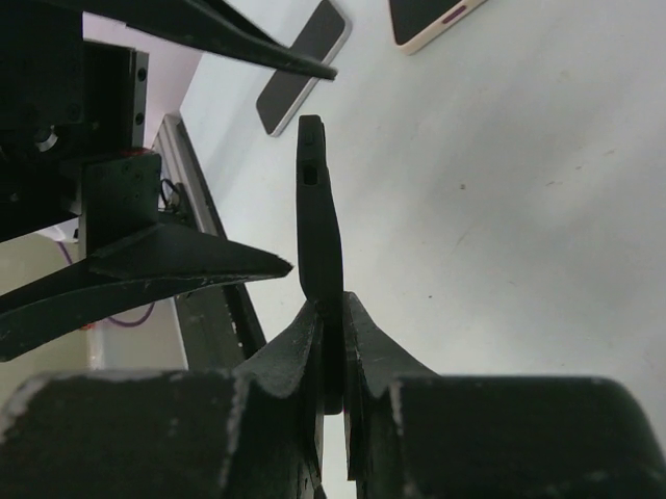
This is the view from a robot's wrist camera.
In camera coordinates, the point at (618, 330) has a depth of 20 centimetres.
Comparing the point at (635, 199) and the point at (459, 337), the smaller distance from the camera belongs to the point at (635, 199).
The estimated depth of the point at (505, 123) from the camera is 26 centimetres.
